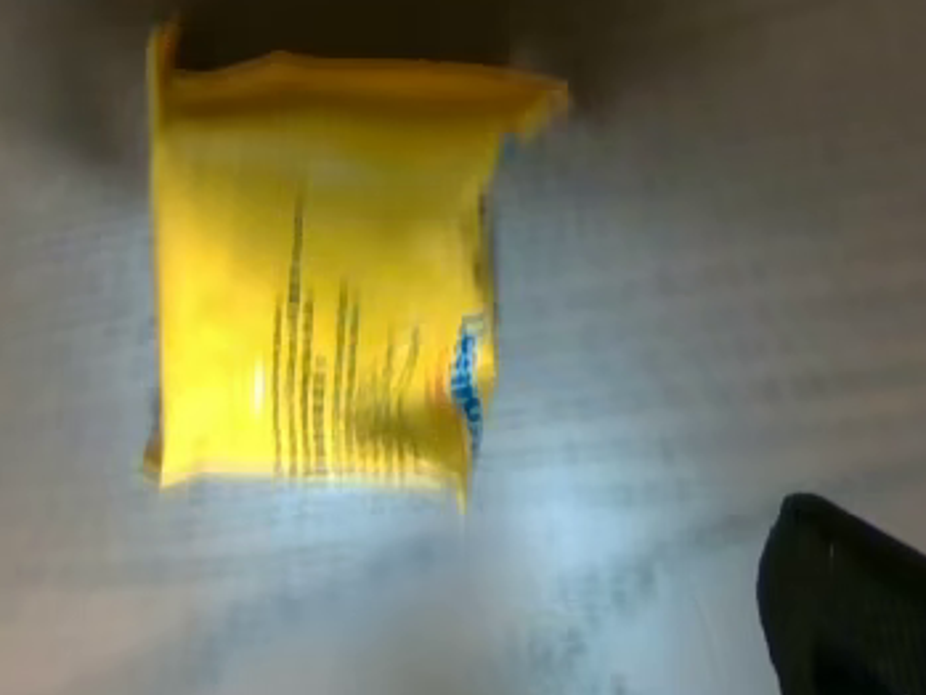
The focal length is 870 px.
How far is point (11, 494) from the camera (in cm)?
16.4
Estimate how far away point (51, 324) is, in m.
0.152
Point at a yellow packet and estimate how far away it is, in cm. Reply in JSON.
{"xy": [322, 157], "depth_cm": 11.6}
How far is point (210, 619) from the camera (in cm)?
17.2
